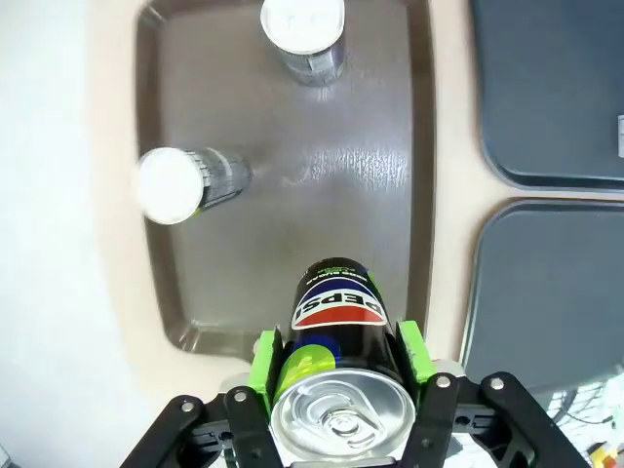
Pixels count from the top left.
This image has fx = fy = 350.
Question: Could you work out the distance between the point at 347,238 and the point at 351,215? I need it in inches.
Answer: 0.9 inches

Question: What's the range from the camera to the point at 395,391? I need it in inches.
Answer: 4.2 inches

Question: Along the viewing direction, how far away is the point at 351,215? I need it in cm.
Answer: 32.9 centimetres

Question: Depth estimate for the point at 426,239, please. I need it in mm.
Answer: 332 millimetres

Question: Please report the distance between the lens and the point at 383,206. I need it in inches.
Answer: 12.9 inches

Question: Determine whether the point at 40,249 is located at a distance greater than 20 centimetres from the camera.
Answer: Yes

